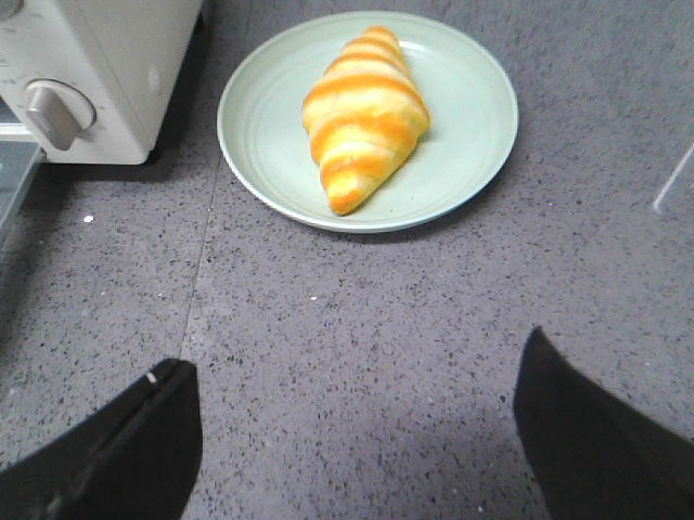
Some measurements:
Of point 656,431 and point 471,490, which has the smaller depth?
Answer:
point 656,431
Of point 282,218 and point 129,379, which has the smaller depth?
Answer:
point 129,379
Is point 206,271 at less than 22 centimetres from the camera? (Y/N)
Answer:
N
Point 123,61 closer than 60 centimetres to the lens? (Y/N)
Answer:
Y
